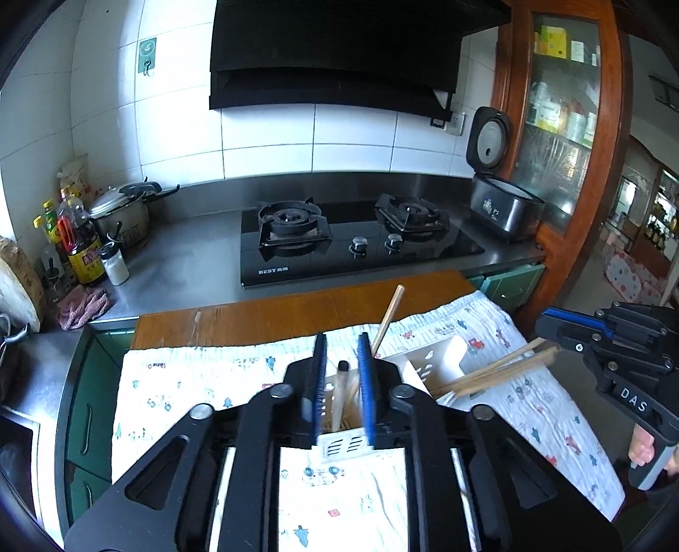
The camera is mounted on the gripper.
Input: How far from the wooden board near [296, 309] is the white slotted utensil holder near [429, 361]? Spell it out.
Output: eleven inches
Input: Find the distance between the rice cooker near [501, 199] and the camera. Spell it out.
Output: thirty-two inches
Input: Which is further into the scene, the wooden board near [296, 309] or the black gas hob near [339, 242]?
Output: the black gas hob
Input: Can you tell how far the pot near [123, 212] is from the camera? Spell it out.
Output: twenty-two inches
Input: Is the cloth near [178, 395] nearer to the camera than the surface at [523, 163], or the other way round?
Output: the cloth near [178, 395]
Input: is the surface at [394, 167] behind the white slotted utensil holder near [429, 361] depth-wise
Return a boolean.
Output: true
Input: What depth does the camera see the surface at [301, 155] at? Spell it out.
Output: thirty-five inches
